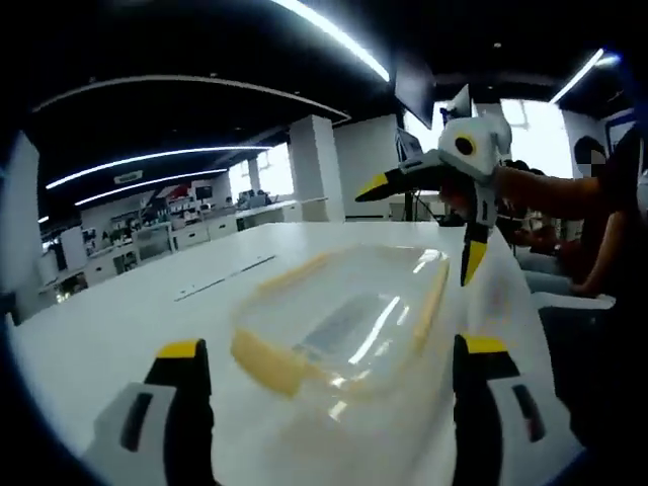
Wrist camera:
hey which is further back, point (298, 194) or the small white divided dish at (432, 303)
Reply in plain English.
I don't see any small white divided dish in this image.
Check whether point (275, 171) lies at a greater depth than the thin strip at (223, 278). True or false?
true
